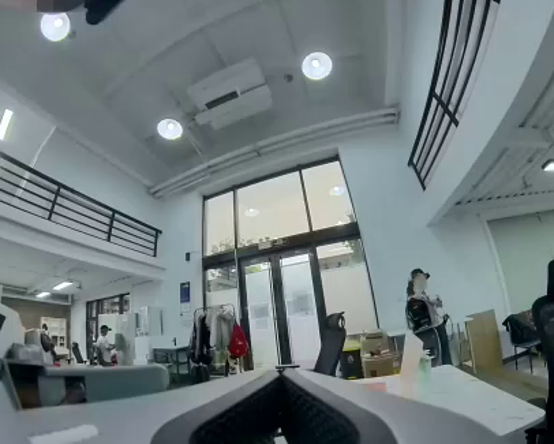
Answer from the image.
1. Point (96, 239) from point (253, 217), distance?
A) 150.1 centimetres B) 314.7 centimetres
B)
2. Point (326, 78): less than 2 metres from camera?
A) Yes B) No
B)
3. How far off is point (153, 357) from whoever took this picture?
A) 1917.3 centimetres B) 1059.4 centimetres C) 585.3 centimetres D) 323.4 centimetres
D)
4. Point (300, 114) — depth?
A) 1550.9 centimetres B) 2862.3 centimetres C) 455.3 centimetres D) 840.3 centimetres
C)
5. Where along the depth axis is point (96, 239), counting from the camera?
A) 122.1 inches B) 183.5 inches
A)
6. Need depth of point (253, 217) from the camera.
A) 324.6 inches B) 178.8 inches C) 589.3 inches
B)
